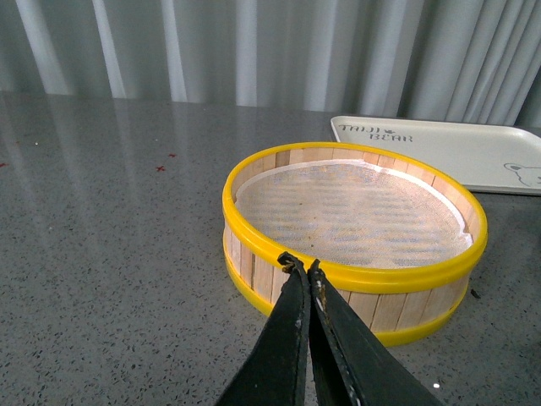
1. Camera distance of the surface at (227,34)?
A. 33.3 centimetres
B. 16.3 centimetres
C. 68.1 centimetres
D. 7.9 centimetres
C
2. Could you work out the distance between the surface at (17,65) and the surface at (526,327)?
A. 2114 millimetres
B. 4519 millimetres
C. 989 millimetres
C
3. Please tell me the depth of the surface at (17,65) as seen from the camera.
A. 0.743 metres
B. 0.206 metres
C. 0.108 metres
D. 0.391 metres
A
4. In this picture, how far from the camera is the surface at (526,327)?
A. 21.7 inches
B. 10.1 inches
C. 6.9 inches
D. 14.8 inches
B
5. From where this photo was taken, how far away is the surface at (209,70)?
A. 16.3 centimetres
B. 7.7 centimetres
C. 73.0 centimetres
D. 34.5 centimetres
C
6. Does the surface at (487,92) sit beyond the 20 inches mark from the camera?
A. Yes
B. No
A
